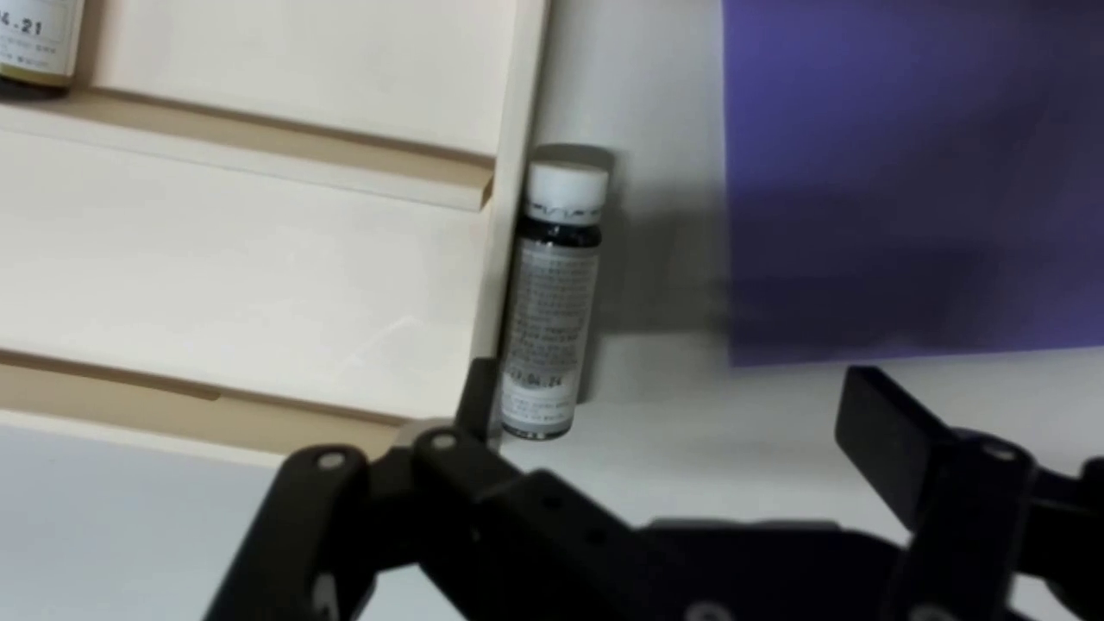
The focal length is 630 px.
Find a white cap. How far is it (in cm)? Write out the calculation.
Location: (569, 184)
Edges: (527, 188), (605, 198)
Span in the image = √((605 - 527)² + (198 - 188)²) = 79 px
True span ≈ 2.1 cm
Distance from the camera = focal length · true span / span in the image = 630 · 2.1 / 79 = 16.7 cm
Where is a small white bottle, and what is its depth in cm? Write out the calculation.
Location: (554, 279)
Edges: (531, 438), (570, 163)
Span in the image = √((570 - 531)² + (438 - 163)²) = 278 px
True span ≈ 7.9 cm
Distance from the camera = focal length · true span / span in the image = 630 · 7.9 / 278 = 17.9 cm
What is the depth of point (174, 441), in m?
0.187
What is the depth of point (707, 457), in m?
0.207
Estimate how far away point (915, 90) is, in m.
0.168
